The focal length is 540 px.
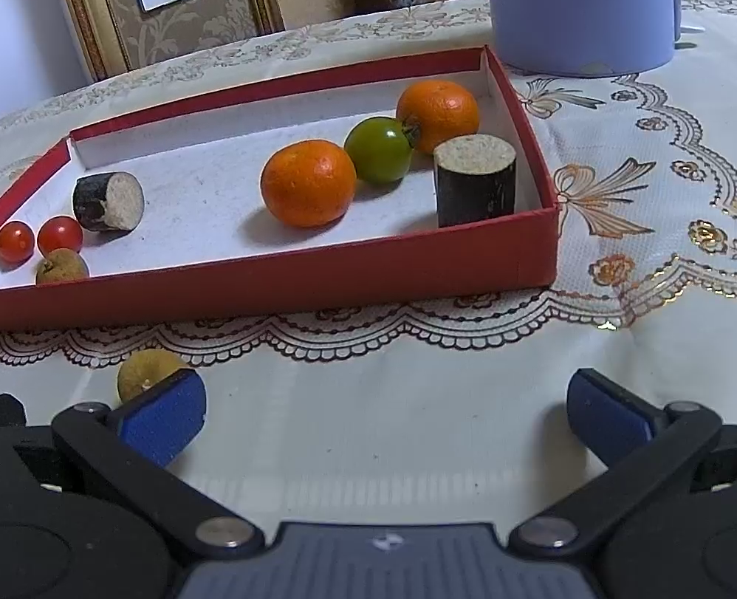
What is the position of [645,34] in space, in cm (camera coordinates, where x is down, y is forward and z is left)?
(-18.5, 32.4, -19.8)

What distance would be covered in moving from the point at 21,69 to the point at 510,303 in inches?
42.49

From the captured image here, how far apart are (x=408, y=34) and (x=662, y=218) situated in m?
0.38

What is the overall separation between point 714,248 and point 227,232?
0.744ft

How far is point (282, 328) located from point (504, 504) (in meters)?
0.11

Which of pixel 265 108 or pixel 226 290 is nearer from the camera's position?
pixel 226 290

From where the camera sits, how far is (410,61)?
0.33m

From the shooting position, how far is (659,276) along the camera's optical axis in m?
0.19

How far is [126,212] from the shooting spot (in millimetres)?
292

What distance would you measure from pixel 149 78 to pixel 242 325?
1.697ft

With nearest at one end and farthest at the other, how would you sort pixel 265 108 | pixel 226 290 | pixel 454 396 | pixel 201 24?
pixel 454 396 < pixel 226 290 < pixel 265 108 < pixel 201 24

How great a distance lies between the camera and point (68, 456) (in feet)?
0.26

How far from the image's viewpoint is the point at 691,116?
0.27 meters

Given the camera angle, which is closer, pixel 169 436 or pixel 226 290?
pixel 169 436

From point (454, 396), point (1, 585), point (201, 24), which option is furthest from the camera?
point (201, 24)

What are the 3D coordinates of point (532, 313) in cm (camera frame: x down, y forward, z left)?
(0.6, 19.1, -5.8)

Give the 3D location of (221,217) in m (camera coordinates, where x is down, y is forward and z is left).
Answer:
(-0.043, 0.284, 0.079)

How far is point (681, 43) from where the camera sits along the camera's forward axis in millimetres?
369

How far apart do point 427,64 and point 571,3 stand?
11.5 cm

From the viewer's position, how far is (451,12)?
54.0cm

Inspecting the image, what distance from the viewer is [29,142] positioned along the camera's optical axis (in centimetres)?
51.3

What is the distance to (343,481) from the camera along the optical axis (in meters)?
0.16

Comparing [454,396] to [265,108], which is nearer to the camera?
[454,396]
